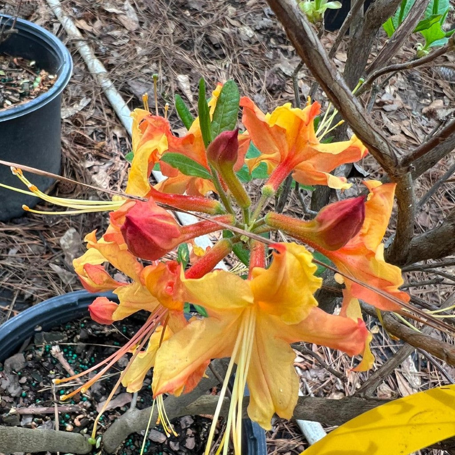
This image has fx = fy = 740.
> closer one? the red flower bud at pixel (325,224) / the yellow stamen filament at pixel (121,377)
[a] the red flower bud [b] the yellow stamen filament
[a]
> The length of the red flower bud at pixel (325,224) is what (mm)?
27 millimetres
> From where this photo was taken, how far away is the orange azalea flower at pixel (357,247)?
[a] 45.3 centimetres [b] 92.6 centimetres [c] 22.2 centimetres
[c]
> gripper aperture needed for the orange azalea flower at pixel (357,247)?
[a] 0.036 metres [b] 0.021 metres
[a]
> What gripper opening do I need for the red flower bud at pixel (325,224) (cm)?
1.2 centimetres
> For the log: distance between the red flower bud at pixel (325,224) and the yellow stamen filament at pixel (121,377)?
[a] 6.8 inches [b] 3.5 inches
[b]
